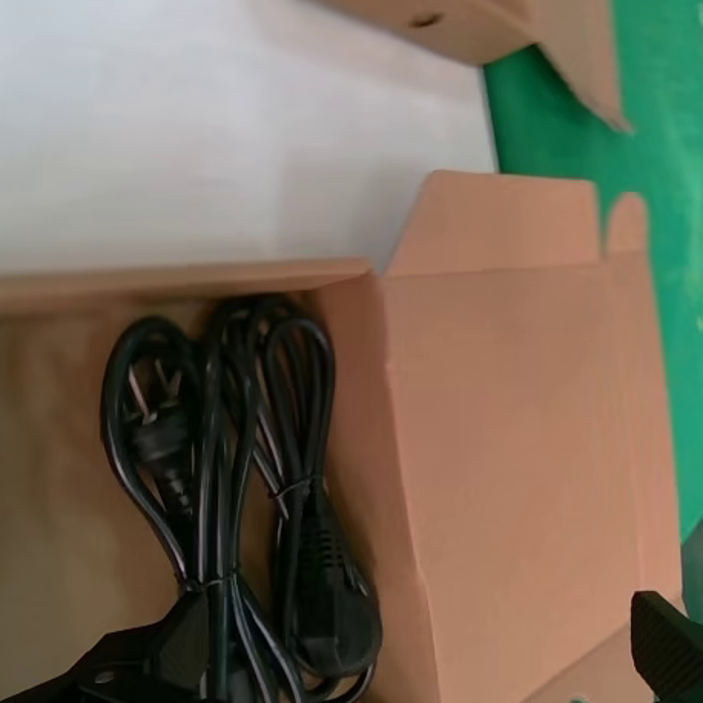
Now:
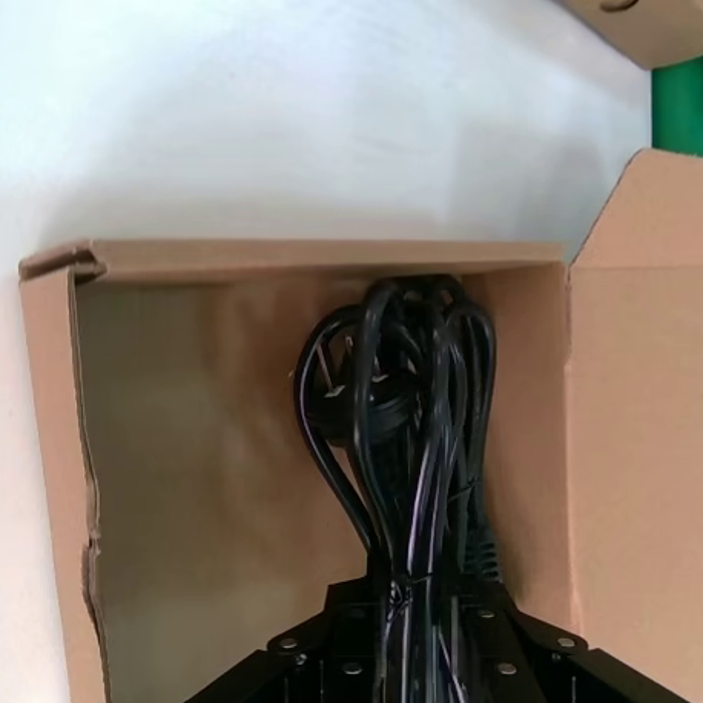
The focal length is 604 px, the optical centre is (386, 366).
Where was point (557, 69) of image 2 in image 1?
[380, 84]
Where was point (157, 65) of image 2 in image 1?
out of view
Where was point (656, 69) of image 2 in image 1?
[485, 65]
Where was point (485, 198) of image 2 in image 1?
[323, 215]
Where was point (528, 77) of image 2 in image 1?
[351, 97]
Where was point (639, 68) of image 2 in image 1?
[467, 66]
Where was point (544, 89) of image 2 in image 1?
[368, 105]
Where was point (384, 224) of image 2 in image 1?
[223, 258]
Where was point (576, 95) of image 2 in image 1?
[403, 104]
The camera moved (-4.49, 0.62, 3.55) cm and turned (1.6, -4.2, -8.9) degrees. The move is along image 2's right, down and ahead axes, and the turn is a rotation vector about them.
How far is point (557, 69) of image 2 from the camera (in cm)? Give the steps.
Match in image 1: (380, 84)
Lens distortion: small
With the camera's turn undone = (380, 84) rotated by (-1.6, 4.2, 8.9) degrees = (466, 109)
Parallax in x = 466 − 557 = -91 px
Pixels from centre = 466 − 386 = 80 px
Depth = (focal length × move right − pixels from centre × move ahead) / parallax = (604 × (-4.49) − 80 × 3.55) / (-91) = (-2711.96 − 284) / (-91) = -2995.96 / (-91) = 32.9 cm
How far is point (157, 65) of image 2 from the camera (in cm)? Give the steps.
Match in image 1: out of view, so can't triangulate
Depth ≈ 17.9 cm
